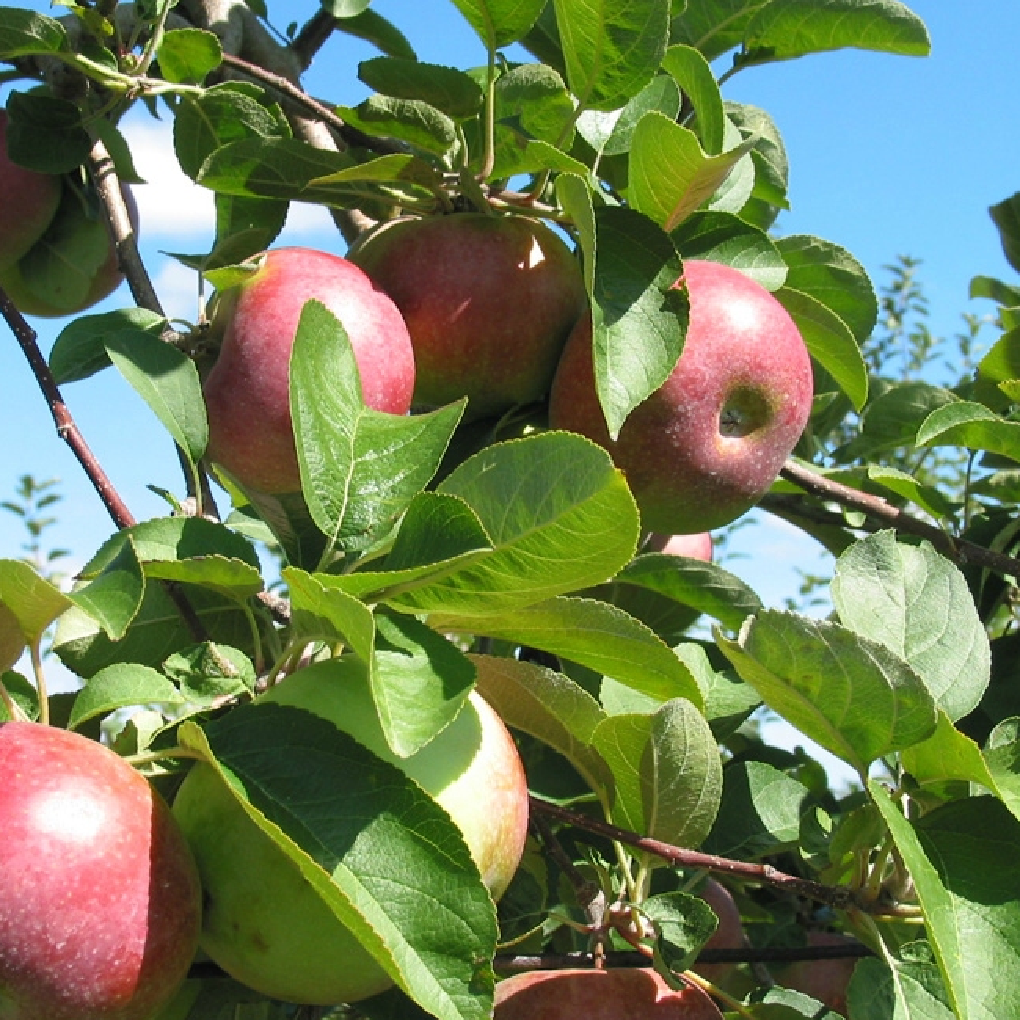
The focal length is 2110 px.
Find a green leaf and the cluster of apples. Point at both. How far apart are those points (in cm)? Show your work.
Green leaf: at (357, 848), depth ≈ 42.0 cm
Cluster of apples: at (512, 361), depth ≈ 57.2 cm
Gap in the image plane ≈ 11.2 cm
Depth gap = 57.2 − 42.0 = 15.2 cm
Distance = √(gap in the image plane² + depth gap²) = √(11.2² + 15.2²) = 18.9 cm
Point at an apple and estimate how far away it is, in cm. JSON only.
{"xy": [21, 895], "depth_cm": 42.4}
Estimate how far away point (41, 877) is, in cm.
42.4
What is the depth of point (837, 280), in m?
0.628
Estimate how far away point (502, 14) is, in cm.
56.0
